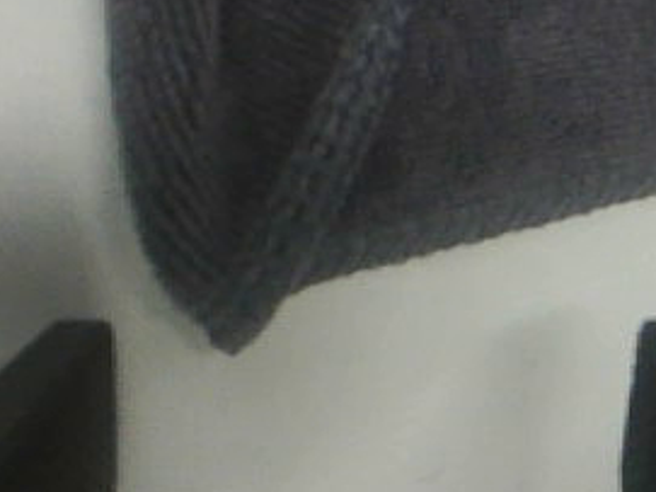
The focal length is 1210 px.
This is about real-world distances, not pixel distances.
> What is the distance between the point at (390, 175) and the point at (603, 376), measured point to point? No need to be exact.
42 millimetres
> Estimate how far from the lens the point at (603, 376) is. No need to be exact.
152 millimetres
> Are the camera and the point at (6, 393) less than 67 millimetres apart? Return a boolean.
false
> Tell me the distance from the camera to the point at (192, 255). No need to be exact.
124 millimetres
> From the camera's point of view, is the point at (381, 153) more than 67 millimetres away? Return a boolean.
true
